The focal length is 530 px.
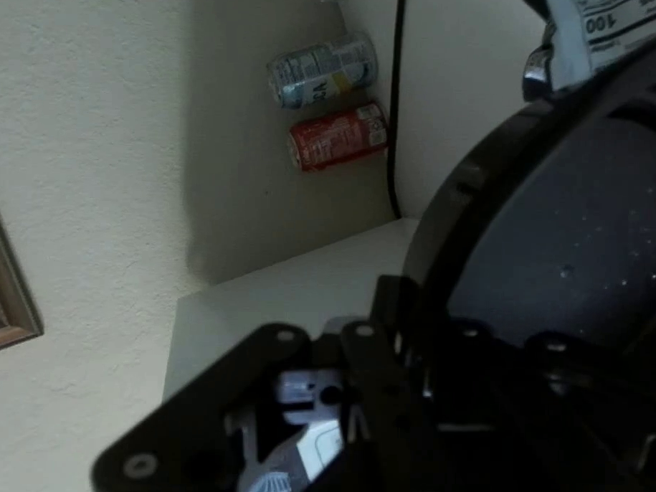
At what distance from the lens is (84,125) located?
0.604 meters

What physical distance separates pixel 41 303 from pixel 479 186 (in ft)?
2.038

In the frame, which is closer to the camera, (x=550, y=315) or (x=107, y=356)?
(x=550, y=315)

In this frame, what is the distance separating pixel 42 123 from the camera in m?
0.592

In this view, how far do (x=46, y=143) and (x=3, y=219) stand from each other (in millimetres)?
102

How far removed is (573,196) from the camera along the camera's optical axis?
0.166m

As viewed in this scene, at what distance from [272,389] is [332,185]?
1.894 feet

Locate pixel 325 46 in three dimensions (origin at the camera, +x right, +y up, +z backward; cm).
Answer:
(-0.4, 22.9, -60.8)

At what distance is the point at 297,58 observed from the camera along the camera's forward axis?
1.981 feet

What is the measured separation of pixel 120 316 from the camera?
2.094 ft

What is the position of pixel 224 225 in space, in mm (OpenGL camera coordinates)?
(-130, 26, -653)

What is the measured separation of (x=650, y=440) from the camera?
4.02 inches

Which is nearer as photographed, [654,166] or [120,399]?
[654,166]

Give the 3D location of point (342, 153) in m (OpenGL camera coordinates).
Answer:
(0.017, 0.111, -0.633)

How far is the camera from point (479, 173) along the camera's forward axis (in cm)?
13.4

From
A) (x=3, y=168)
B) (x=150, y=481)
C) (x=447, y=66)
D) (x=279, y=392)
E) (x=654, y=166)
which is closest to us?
(x=150, y=481)

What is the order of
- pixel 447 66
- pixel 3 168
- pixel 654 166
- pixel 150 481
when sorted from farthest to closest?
pixel 3 168 → pixel 447 66 → pixel 654 166 → pixel 150 481

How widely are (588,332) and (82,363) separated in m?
0.605

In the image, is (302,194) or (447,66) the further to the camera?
(302,194)

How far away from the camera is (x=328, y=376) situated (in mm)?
119

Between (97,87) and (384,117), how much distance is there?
1.114 ft

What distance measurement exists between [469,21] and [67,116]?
45.4cm

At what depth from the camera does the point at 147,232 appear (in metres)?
0.631
